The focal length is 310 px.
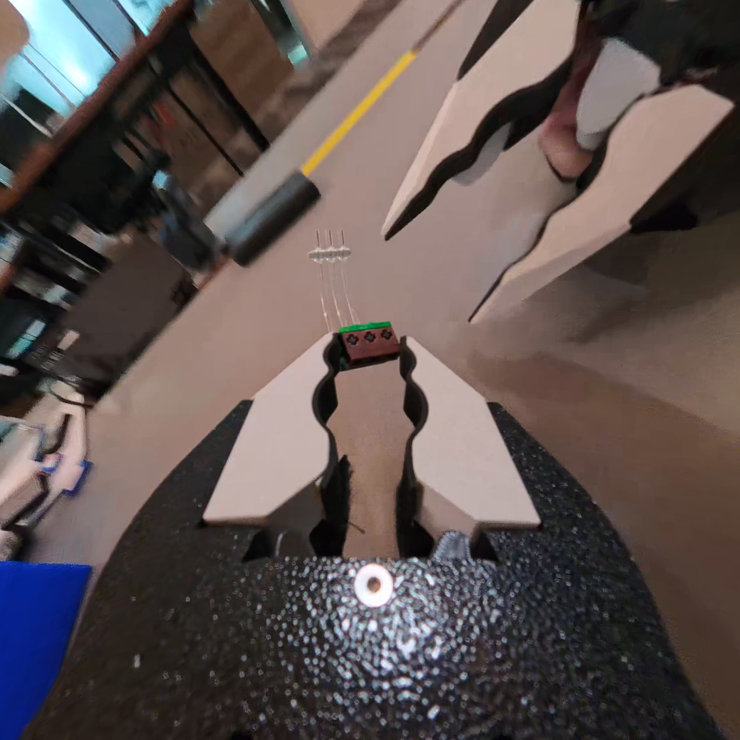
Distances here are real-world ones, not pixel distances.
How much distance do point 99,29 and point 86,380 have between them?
222.7 cm

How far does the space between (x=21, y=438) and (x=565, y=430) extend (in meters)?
0.738

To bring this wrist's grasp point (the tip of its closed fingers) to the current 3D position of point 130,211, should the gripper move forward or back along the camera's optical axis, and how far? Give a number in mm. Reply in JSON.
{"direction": "forward", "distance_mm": 1703}

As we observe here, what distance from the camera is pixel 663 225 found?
0.542 ft

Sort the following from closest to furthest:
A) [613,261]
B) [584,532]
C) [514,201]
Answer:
[584,532] → [613,261] → [514,201]

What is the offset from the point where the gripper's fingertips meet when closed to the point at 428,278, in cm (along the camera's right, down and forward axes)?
(4.3, -5.4, 8.1)

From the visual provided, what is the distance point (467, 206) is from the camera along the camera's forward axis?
245 mm

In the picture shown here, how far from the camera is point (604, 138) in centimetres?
11.7

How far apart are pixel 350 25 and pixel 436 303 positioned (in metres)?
4.324

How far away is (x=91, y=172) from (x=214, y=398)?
1.509m

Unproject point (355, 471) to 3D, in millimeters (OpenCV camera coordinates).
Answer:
(-9, 63, 193)

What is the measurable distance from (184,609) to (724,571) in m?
0.166

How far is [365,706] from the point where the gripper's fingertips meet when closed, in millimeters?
127

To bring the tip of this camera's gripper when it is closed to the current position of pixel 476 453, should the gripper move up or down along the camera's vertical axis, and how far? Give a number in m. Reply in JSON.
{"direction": "down", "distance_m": 0.036}

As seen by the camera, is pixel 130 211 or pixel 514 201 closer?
pixel 514 201

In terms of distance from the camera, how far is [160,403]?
33.8 centimetres

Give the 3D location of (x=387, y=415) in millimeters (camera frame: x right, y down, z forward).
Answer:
(11, 29, 199)

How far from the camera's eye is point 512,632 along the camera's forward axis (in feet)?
0.147

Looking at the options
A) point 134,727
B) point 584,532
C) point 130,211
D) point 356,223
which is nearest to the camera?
point 134,727

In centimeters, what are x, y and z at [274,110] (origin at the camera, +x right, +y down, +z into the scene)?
(-93.1, -252.4, 301.9)

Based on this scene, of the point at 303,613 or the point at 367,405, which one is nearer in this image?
the point at 303,613

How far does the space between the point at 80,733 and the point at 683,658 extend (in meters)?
0.163

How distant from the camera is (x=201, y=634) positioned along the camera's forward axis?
0.145 ft

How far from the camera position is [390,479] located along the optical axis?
0.180 metres

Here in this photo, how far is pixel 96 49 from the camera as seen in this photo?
2385 millimetres

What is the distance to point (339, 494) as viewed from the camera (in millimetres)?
190
